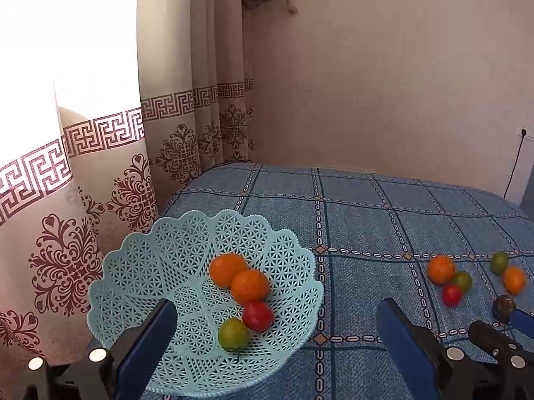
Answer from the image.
The range from the camera to the basket is 10.2 in.
From the image, the width of the red tomato @ [258, 315] is estimated at 1.1 in.
In this image, the depth of the green tomato @ [233, 334] is roughly 7.9 in.
The distance between the camera and the curtain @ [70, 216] comes out to 8.2 in.
